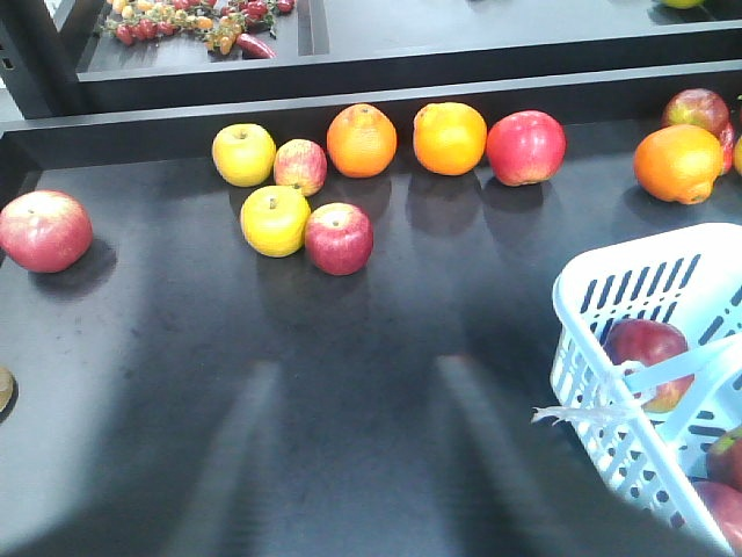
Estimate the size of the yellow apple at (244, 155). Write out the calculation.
Physical size ≈ 8.0 cm
Opposite edges: (244, 123), (244, 186)
Apparent size = 186 - 123 = 63 px
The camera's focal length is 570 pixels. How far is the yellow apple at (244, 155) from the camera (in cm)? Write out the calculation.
Depth = focal length · physical size / apparent size = 570 · 8.0 / 63 = 72.4 cm
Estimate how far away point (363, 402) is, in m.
0.547
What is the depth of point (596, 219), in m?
0.693
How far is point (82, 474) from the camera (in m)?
0.512
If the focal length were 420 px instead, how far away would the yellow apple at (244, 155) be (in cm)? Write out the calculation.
Depth = focal length · physical size / apparent size = 420 · 8.0 / 63 = 53.3 cm
